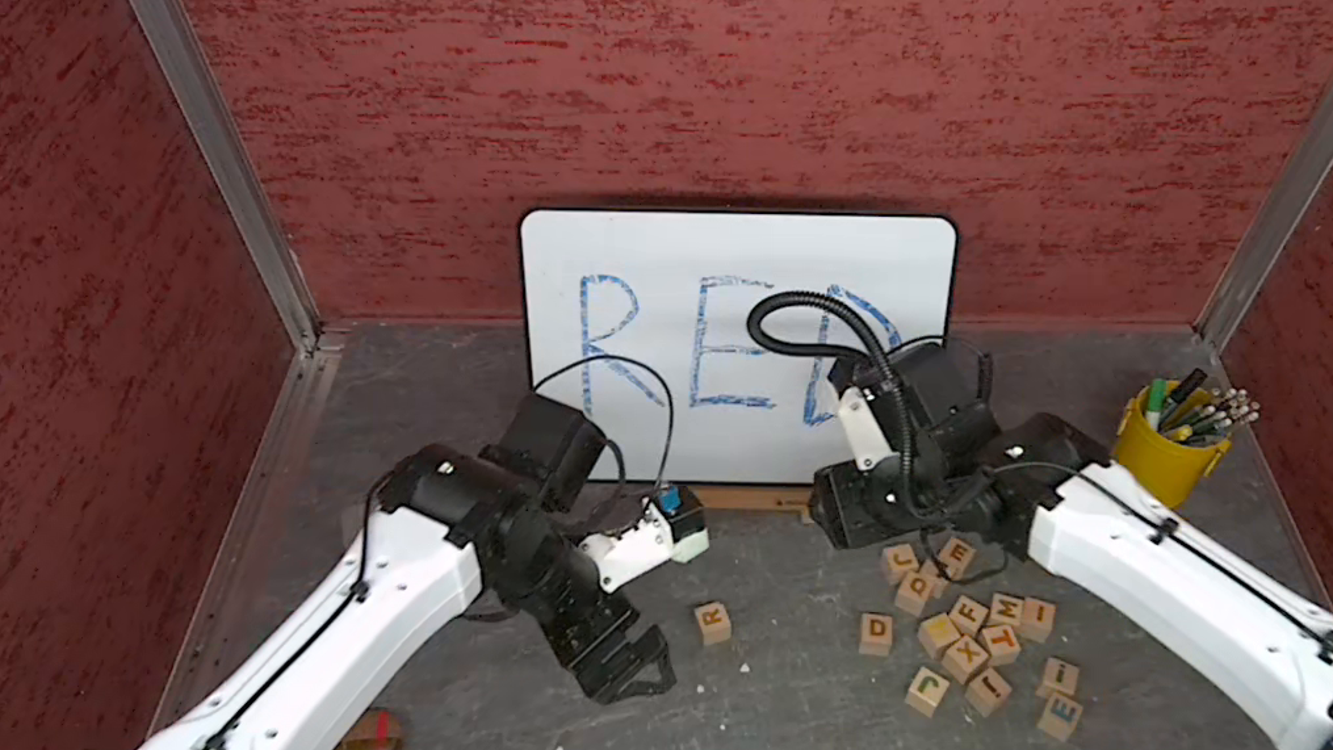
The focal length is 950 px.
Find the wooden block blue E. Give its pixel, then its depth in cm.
(1059, 715), 88.6 cm
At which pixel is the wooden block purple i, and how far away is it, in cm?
(989, 688), 90.1 cm
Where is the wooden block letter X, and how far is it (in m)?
(963, 660), 0.915 m
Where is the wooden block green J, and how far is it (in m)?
(927, 686), 0.900 m
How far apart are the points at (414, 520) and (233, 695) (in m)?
0.126
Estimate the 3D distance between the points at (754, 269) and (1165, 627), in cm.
51.0
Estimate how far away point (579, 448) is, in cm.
65.2
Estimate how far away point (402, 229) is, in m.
1.154
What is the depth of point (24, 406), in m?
0.768
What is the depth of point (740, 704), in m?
0.915
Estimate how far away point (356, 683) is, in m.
0.478
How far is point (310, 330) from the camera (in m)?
1.248
